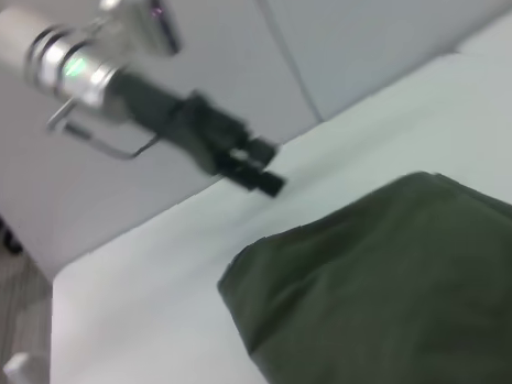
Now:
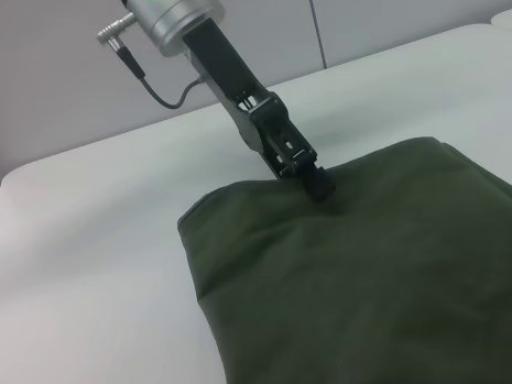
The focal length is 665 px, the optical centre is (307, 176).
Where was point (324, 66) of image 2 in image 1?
[318, 119]
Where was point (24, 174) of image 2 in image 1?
[72, 271]
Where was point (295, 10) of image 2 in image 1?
[284, 76]
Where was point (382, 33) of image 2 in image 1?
[366, 79]
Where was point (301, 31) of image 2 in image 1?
[293, 93]
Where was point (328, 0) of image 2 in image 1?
[312, 61]
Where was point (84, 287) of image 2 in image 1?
[148, 362]
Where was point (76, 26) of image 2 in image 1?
[95, 132]
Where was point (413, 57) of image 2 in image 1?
[398, 96]
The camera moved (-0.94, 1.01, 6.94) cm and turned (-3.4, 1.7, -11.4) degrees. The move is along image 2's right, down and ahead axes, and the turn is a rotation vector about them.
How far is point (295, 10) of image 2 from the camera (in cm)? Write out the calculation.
Same point in image 1: (284, 76)
Lens distortion: small
With the camera's turn undone = (284, 76) rotated by (3.4, -1.7, 11.4) degrees = (288, 31)
Disparity in y = 31 - 10 = 21 px
Pixels from centre = 31 - 176 = -145 px
Depth = (focal length × move down - pixels from centre × move ahead) / disparity = (665 × 1.01 - (-145) × 6.94) / 21 = (671.65 - (-1006.3)) / 21 = 1677.95 / 21 = 79.9 cm
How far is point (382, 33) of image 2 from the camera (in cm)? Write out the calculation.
Same point in image 1: (366, 79)
Lens distortion: small
With the camera's turn undone = (366, 79) rotated by (3.4, -1.7, 11.4) degrees = (369, 51)
Disparity in y = 51 - 33 = 18 px
Pixels from centre = 51 - 176 = -125 px
Depth = (focal length × move down - pixels from centre × move ahead) / disparity = (665 × 1.01 - (-125) × 6.94) / 18 = (671.65 - (-867.5)) / 18 = 1539.15 / 18 = 85.5 cm
